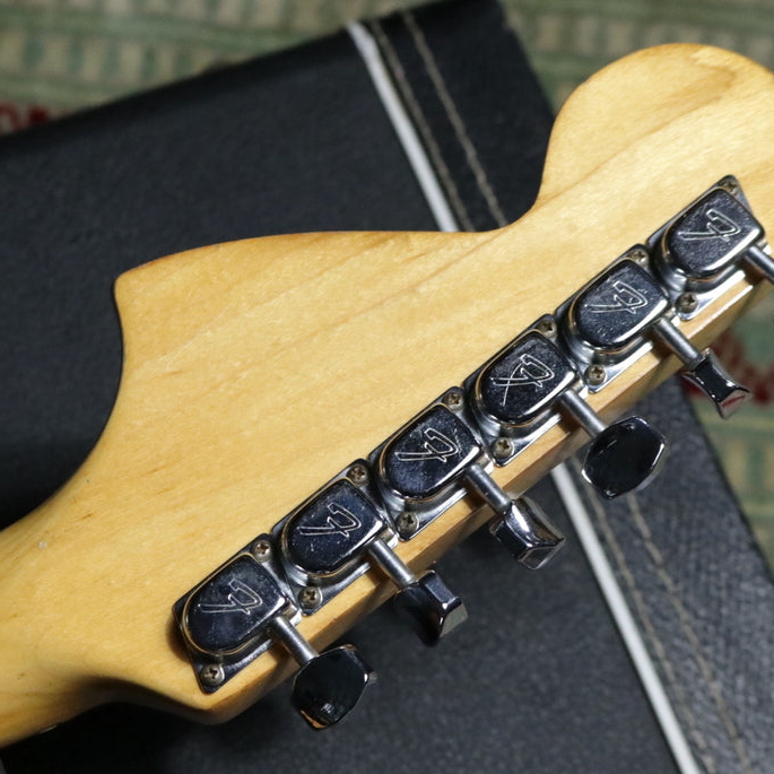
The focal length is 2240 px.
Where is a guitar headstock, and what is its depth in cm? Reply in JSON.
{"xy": [414, 392], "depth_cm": 48.0}
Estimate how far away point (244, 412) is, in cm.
48.1
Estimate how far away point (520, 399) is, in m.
0.470
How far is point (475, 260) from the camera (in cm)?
48.4
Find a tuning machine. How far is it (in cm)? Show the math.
Position in the image: (260, 624)
Edges: (197, 588), (357, 704)
Size in pixels = sqrt((357 - 197)^2 + (704 - 588)^2) = 198 px
Physical size: about 4.1 cm
Distance from the camera = focal length * physical size / size in pixels = 2240 * 4.1 / 198 = 46.4 cm
